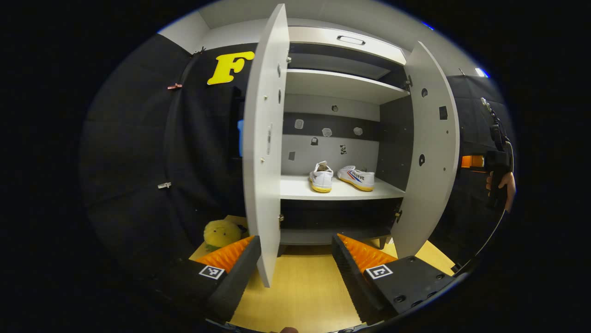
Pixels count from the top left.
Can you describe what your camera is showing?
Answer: A fisheye view shows an open white cabinet with a pair of white shoes on a shelf, dark curtains around it, a yellow letter F on the left, and two orange-tipped gripper fingers in front.
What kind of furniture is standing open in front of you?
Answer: A white cabinet with two doors
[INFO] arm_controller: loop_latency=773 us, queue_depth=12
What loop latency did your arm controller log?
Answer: 773 us
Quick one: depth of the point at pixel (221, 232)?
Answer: 19.8 inches from the camera.
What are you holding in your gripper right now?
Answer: Nothing, the gripper is open and empty
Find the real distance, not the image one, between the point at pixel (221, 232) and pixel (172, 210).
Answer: Around 21.1 inches.
